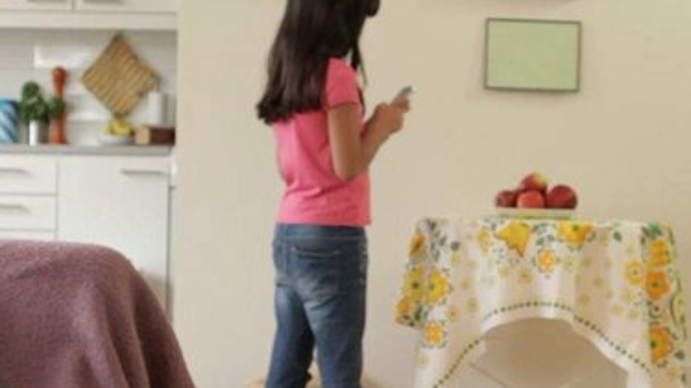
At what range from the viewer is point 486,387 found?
180 inches

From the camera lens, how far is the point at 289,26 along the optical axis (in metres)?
3.97

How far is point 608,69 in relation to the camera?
465cm

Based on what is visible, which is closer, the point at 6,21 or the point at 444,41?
the point at 444,41

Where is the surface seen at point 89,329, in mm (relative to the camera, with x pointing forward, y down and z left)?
(2545, 208, 392)

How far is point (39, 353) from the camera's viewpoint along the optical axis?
257cm

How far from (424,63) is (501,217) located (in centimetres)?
56

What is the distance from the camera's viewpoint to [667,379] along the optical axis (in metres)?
4.08

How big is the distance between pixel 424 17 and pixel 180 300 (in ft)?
3.37

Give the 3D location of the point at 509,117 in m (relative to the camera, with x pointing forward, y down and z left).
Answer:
(4.63, -0.21, -0.45)

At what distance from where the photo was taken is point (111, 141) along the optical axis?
646 centimetres

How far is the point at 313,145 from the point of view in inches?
156

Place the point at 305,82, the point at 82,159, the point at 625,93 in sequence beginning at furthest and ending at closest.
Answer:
the point at 82,159 > the point at 625,93 > the point at 305,82

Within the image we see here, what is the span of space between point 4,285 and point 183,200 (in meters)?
1.96

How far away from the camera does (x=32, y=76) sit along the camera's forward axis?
6800 millimetres

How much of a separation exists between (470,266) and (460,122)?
0.61 meters

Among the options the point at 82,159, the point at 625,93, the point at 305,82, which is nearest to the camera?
the point at 305,82

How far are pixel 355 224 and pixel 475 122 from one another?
77cm

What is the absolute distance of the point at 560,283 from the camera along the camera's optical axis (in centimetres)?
406

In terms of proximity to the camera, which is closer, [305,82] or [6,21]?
[305,82]

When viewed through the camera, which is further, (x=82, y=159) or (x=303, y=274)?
(x=82, y=159)

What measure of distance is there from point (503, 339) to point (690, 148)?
0.73 m

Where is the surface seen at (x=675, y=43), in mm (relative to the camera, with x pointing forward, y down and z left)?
(4657, -410, -897)
